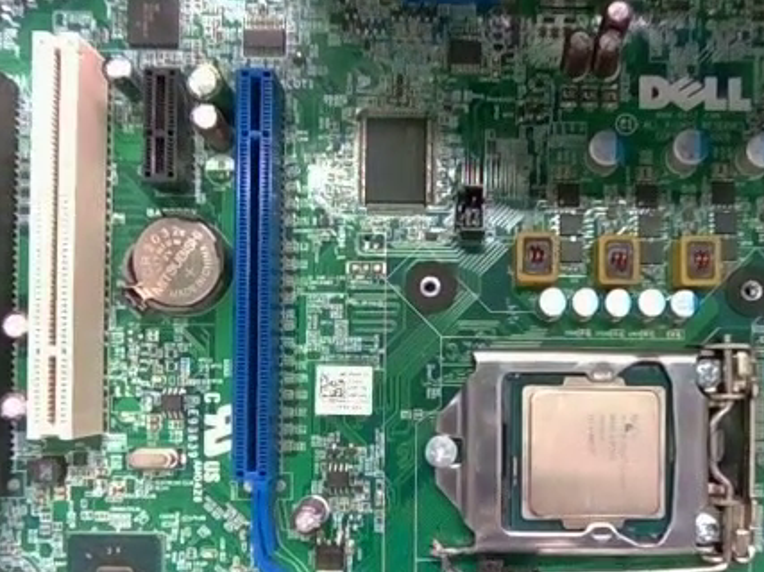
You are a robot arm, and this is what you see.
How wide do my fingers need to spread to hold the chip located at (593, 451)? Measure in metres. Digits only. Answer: 0.032
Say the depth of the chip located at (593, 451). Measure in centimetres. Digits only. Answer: 16.0
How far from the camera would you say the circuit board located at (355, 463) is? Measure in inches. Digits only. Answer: 6.5
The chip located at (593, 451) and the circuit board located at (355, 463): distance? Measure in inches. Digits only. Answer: 2.1
